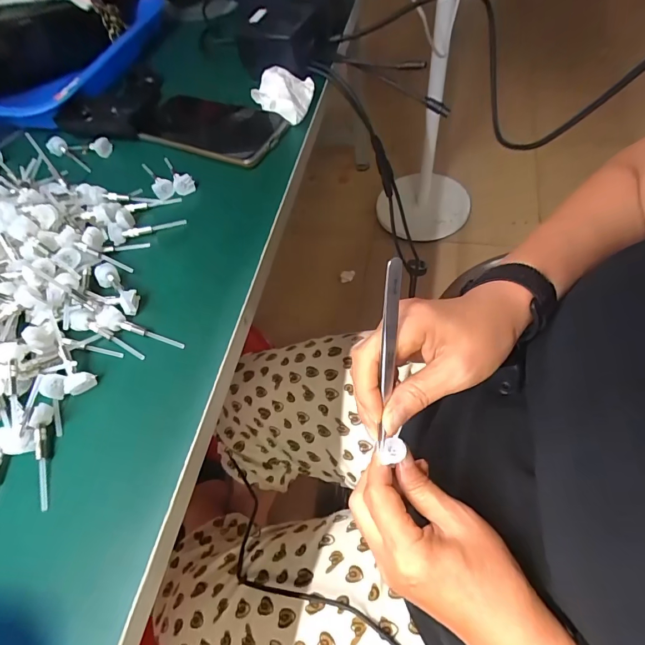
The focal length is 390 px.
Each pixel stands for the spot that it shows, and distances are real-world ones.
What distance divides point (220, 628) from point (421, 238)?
0.996m

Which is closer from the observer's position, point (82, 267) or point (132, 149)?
point (82, 267)

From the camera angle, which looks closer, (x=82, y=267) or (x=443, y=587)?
(x=443, y=587)

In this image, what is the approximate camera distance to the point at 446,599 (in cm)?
21.4

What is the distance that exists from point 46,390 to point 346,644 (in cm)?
33.4

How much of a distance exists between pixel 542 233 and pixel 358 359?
0.196m

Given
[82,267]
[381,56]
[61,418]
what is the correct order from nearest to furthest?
[61,418]
[82,267]
[381,56]

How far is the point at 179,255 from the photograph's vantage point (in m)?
0.338

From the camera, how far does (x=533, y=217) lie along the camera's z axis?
1.477 meters

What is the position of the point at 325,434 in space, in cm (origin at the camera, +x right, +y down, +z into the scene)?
(0.4, 13.8, 48.0)

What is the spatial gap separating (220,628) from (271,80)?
22.25 inches

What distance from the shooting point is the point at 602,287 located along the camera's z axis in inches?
10.23

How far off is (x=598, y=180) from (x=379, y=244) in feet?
3.091

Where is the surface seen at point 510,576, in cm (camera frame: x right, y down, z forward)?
(10.6, 14.3, 21.9)

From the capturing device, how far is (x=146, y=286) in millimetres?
320

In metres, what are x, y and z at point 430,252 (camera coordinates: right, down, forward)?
(0.316, -0.204, 1.137)

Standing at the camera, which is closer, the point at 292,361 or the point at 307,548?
the point at 307,548

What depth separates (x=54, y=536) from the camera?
0.791 feet

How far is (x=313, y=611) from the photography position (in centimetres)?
37.5

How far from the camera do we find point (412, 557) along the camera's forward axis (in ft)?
0.721

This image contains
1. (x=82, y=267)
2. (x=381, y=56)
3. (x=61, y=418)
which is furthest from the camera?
(x=381, y=56)

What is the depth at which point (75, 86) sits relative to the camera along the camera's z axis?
1.426 ft

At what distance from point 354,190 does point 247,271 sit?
109.7 centimetres
